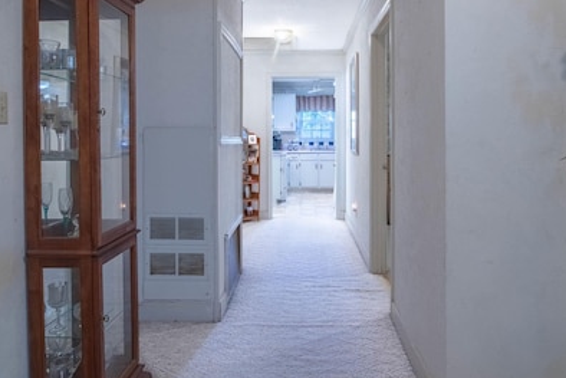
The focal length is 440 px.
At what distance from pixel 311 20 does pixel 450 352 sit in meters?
3.91

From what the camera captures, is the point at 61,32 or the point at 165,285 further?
the point at 165,285

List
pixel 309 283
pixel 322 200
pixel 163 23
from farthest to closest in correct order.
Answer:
pixel 322 200
pixel 309 283
pixel 163 23

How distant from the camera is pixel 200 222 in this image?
9.69ft

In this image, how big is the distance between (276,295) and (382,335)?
99cm

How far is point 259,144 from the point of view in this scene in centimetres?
641

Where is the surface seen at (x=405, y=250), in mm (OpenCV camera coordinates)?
(708, 347, 2508)

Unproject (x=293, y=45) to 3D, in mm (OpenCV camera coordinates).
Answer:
(154, -1995, 5865)

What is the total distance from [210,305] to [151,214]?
0.71m

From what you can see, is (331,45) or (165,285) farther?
(331,45)

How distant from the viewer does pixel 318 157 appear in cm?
992

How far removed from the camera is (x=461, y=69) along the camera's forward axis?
5.47ft

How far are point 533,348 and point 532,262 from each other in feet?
1.14

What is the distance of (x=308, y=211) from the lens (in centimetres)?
719

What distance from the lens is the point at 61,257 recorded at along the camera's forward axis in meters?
1.79

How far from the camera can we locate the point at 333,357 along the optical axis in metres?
2.48

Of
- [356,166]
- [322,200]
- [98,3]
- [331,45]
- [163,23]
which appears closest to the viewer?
[98,3]

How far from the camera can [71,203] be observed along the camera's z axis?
180cm

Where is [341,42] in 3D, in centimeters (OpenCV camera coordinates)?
(80, -201, 575)

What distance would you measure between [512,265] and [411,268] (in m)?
0.68

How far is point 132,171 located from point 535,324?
1.90 metres

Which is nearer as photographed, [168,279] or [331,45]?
[168,279]

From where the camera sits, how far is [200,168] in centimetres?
291
